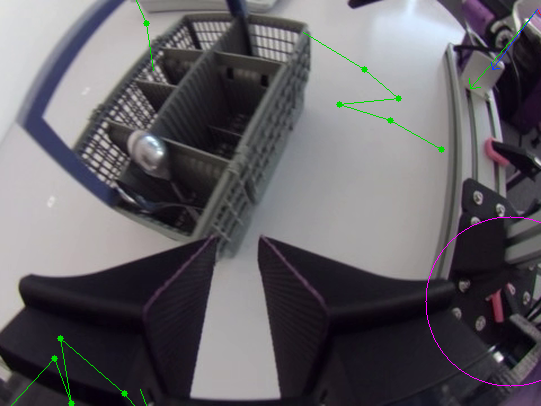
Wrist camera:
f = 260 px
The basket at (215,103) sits 254 mm from the camera.
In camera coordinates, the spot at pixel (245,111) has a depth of 276 mm.
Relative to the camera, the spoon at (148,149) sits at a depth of 178 mm.
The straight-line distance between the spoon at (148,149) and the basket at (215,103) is 107 mm.
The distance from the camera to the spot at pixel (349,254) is 246 mm.
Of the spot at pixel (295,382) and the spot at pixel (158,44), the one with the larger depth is the spot at pixel (158,44).
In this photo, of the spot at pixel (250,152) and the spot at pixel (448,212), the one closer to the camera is the spot at pixel (250,152).
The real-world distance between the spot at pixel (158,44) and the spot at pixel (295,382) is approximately 302 mm.
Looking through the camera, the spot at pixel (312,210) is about 264 mm away.
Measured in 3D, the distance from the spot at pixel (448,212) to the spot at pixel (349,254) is 131 mm.
